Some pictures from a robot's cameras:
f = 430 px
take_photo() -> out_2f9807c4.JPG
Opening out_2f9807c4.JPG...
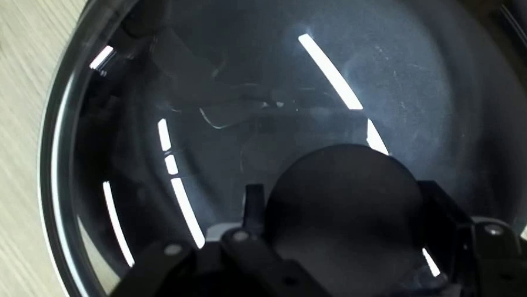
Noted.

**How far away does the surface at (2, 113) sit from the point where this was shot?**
That's 30.7 cm.

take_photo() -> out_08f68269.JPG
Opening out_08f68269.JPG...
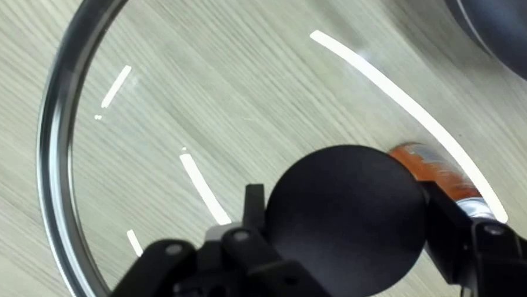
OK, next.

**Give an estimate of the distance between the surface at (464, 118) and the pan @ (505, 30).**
About 7.6 cm, straight-line.

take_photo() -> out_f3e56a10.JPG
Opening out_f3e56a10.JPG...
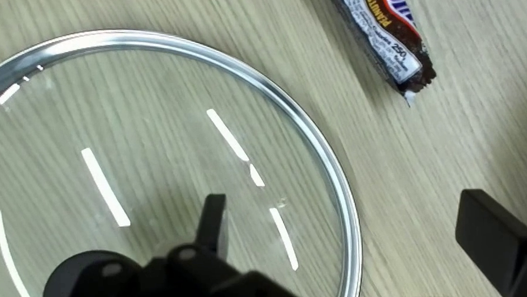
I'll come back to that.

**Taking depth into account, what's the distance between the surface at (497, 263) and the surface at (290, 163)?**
Somewhere around 14.6 cm.

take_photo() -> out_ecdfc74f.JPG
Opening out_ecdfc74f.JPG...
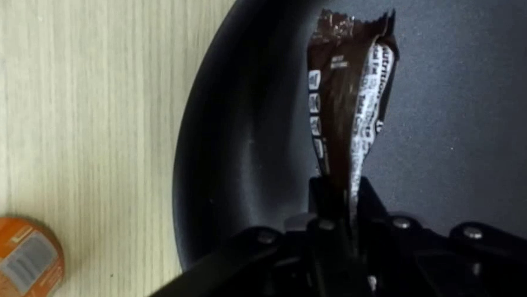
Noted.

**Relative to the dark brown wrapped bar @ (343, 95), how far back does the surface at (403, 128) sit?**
About 8.8 cm further away.

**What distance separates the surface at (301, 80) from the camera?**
About 21.6 cm from the camera.

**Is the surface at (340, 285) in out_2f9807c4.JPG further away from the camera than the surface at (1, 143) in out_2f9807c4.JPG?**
no

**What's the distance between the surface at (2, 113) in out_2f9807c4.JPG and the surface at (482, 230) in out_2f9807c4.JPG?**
It comes to 31.4 cm.

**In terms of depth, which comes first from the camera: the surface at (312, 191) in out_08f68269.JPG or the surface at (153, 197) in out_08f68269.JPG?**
The surface at (312, 191) in out_08f68269.JPG is closer to the camera.

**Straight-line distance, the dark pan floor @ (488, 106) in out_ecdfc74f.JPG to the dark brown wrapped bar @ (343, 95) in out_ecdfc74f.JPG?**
Roughly 13.0 cm.

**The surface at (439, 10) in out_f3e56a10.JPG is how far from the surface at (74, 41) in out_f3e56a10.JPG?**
Best guess: 21.3 cm.

